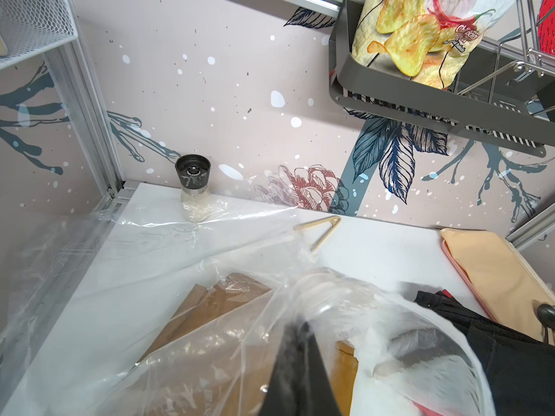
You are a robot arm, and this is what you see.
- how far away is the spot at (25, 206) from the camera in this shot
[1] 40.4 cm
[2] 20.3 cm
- 1
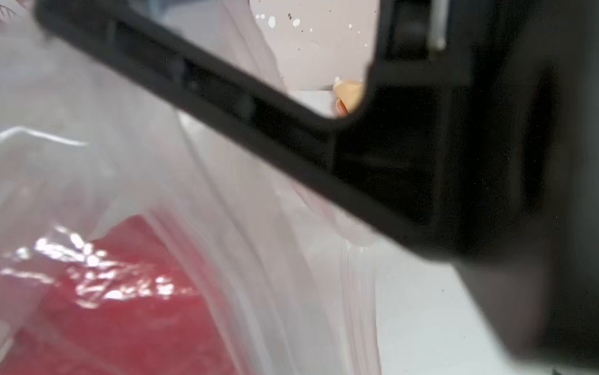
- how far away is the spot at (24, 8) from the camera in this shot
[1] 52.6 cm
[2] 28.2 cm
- 1
